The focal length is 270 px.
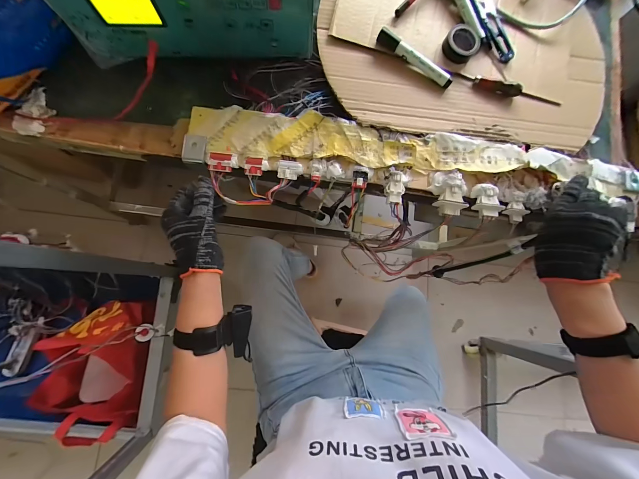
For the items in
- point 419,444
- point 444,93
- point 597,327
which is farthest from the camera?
point 444,93

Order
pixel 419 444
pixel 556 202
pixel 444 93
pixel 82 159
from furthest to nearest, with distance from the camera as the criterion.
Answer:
pixel 82 159, pixel 444 93, pixel 556 202, pixel 419 444

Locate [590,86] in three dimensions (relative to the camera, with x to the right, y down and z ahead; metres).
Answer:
(0.449, -0.253, 0.448)

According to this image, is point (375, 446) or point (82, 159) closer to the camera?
point (375, 446)

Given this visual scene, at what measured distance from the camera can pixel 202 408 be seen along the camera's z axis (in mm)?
347

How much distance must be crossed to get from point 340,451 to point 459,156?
15.62 inches

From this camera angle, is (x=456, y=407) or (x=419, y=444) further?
(x=456, y=407)

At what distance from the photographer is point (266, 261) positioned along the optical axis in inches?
25.81

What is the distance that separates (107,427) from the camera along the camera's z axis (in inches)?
28.46

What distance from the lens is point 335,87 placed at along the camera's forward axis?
40.5 cm

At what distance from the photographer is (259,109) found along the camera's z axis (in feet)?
1.297

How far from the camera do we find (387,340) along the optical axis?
66.0cm

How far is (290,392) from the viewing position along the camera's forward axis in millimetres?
522

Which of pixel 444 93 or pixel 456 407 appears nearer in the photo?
pixel 444 93

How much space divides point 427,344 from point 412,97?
526 mm

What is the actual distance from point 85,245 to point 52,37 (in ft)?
2.557

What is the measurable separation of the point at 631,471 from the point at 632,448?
0.145ft

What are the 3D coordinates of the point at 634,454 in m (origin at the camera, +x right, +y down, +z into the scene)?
(0.316, 0.216, 0.272)

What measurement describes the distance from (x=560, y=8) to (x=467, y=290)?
2.662 ft

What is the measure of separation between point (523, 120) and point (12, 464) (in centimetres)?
187.9

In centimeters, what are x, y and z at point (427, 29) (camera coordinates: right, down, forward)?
(17.5, -33.8, 43.6)

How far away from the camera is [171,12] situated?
34.0cm

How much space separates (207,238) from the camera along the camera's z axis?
0.349 metres
